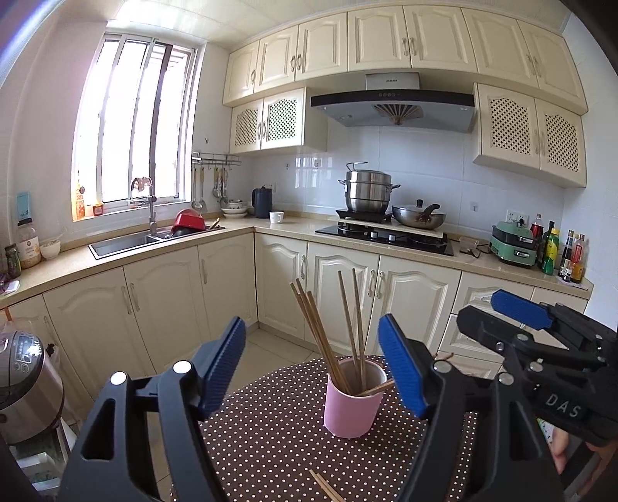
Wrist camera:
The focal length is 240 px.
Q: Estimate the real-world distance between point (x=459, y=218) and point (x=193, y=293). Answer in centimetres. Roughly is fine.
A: approx. 168 centimetres
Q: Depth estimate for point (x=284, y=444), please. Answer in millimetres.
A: approx. 273 millimetres
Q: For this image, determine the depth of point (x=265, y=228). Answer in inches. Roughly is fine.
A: approx. 57 inches
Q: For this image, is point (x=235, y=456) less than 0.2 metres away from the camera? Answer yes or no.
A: no
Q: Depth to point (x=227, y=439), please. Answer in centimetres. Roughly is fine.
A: approx. 27 centimetres
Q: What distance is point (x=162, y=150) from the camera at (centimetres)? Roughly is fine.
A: approx. 139 centimetres
